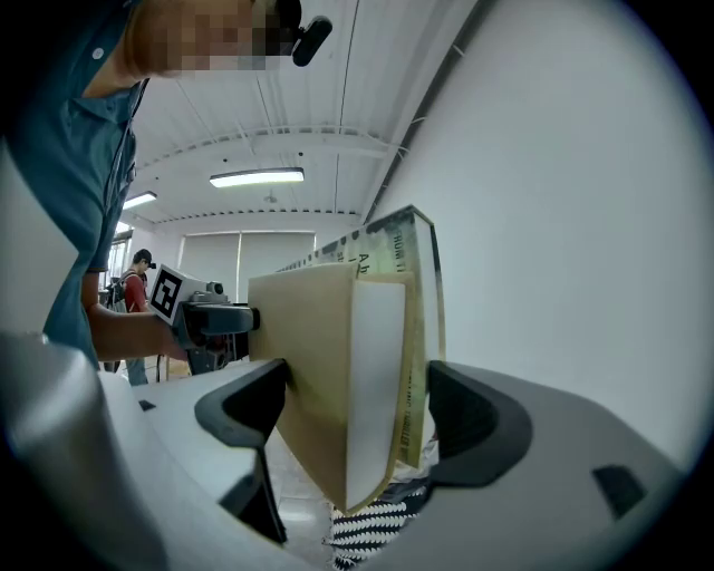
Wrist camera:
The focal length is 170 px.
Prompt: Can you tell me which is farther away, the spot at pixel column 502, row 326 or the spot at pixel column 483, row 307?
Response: The spot at pixel column 483, row 307

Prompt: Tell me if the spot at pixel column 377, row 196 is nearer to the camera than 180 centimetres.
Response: No

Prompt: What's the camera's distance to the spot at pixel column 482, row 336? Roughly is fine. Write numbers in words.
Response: Sixty-six centimetres

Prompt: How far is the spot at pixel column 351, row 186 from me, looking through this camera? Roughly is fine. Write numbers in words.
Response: Two hundred thirty-eight centimetres

